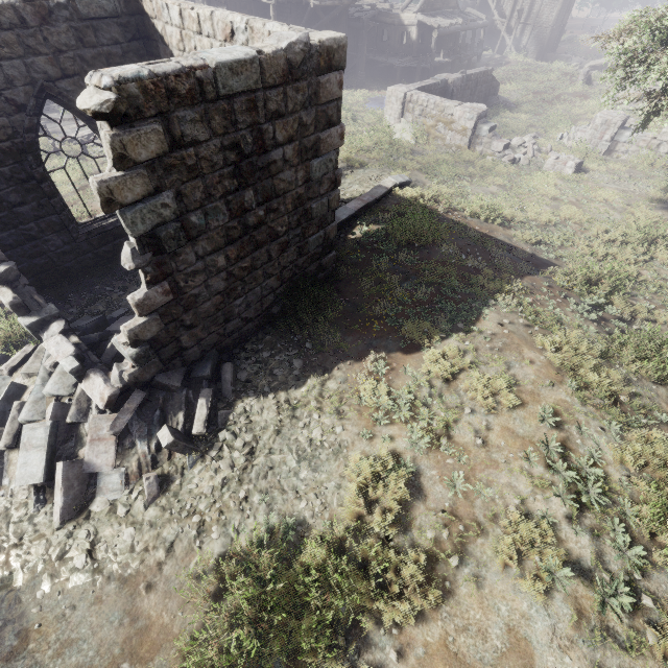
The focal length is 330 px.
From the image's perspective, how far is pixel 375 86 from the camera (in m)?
31.8

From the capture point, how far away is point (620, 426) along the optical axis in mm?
5148

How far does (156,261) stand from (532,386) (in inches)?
247

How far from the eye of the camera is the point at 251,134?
16.4 feet

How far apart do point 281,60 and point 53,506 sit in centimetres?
730

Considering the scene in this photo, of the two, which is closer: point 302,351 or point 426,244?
point 302,351

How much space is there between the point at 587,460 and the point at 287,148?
6672mm

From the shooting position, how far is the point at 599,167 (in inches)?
644

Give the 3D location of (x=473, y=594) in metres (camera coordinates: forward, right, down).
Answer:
(3.98, 1.66, 3.11)

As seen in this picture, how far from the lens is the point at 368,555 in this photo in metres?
4.39

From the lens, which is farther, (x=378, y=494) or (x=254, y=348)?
(x=254, y=348)

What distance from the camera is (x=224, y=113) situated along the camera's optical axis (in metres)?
4.52

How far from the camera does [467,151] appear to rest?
58.0 feet

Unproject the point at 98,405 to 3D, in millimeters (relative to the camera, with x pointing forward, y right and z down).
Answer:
(5445, -3837, 1166)

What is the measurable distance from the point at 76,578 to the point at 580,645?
20.0ft

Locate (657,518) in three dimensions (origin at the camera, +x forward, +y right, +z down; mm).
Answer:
(3922, 3793, 2163)

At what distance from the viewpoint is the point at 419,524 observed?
15.1ft

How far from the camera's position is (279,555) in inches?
182

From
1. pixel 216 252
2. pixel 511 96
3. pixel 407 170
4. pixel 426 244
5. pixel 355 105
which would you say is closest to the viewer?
pixel 216 252

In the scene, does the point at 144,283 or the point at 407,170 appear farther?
the point at 407,170

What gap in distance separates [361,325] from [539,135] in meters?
21.5

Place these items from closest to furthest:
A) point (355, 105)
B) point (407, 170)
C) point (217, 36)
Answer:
point (217, 36)
point (407, 170)
point (355, 105)

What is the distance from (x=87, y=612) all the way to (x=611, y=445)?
7.25m
